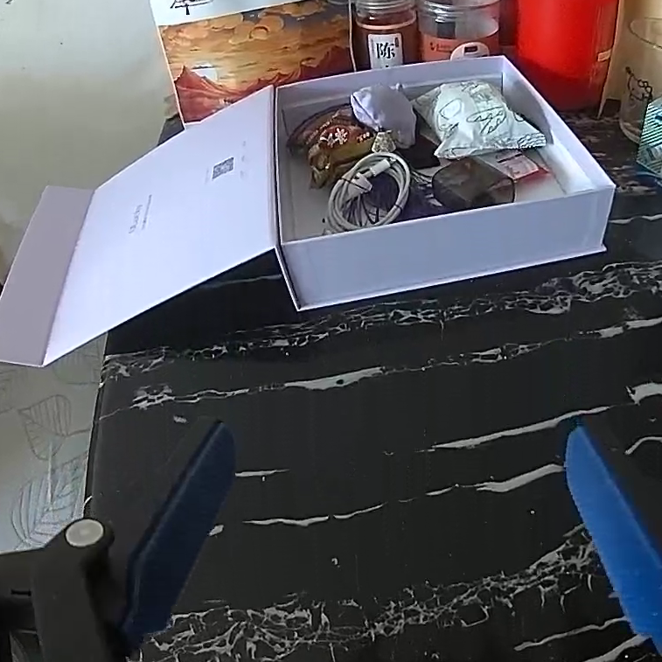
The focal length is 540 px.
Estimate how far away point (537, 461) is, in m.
0.27
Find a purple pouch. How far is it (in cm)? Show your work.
Pixel: (383, 109)
Opposite edges: (356, 91), (416, 129)
Size in pixels = √((416 - 356)² + (129 - 91)²) = 71 px
True size ≈ 5.9 cm
Distance = focal length · true size / size in pixels = 540 · 5.9 / 71 = 44.9 cm
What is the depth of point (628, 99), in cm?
45.5
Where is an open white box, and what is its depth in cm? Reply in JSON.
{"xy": [455, 252], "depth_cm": 34.7}
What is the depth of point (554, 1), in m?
0.44
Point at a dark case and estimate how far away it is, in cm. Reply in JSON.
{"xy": [470, 188], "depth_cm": 37.9}
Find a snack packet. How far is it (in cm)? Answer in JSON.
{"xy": [476, 117], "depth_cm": 41.0}
